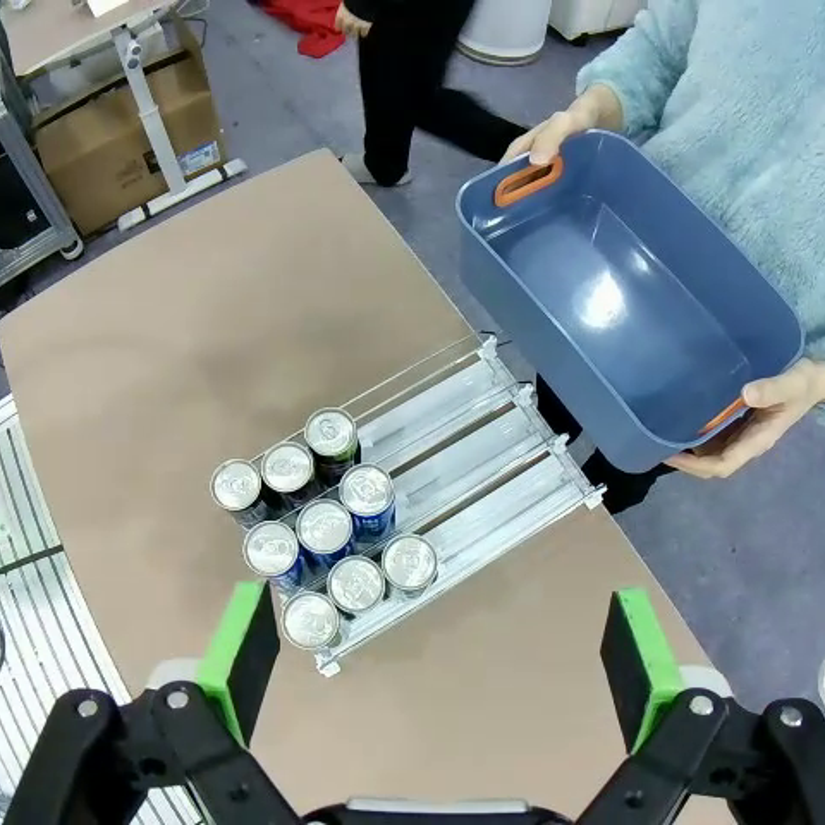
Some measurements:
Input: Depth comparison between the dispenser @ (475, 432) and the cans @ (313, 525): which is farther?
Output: The dispenser
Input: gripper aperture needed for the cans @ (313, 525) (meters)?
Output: About 0.051 meters
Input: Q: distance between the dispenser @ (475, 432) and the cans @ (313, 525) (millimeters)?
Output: About 264 millimeters
